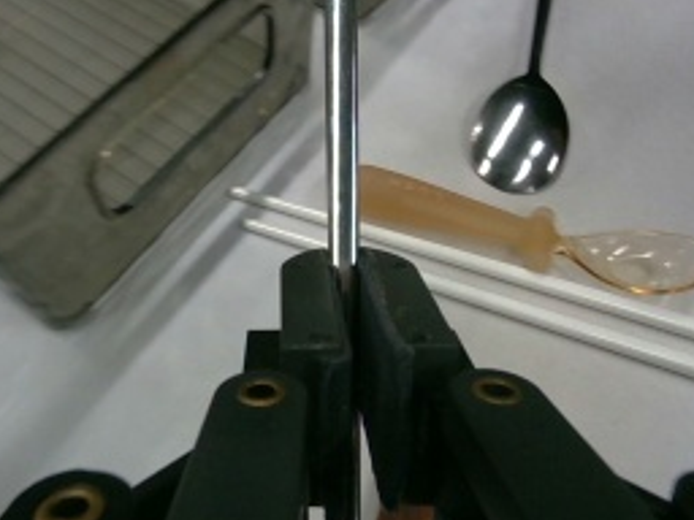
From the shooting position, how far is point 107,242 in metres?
0.182

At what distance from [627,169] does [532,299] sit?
75 mm

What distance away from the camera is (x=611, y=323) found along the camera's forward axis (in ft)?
0.702

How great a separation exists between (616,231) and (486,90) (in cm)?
8.1

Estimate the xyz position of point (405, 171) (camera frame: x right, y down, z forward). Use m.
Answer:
(0.022, -0.035, 0.236)

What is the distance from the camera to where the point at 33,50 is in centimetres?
24.8

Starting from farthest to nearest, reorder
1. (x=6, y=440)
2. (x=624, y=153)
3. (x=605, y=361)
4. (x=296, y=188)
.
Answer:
(x=624, y=153), (x=296, y=188), (x=605, y=361), (x=6, y=440)

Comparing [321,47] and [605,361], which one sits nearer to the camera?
[605,361]

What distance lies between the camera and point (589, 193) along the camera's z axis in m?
0.239

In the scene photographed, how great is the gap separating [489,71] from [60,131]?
19.1cm

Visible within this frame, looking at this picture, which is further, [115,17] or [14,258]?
[115,17]

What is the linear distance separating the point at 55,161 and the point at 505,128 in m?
0.171

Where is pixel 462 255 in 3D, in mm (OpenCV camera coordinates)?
(42, -1, 220)

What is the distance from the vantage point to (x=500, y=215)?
0.218 metres

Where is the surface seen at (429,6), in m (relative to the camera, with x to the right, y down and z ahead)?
(0.039, -0.120, 0.282)

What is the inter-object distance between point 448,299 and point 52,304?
0.435ft

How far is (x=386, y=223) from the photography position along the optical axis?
22.3cm

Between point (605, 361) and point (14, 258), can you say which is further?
point (605, 361)

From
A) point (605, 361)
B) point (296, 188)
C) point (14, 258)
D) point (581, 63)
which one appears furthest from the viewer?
point (581, 63)

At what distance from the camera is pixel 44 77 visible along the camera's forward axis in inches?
9.51

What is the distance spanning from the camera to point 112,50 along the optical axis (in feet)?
0.826

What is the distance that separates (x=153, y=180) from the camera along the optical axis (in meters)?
0.186

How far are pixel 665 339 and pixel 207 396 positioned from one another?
0.157m
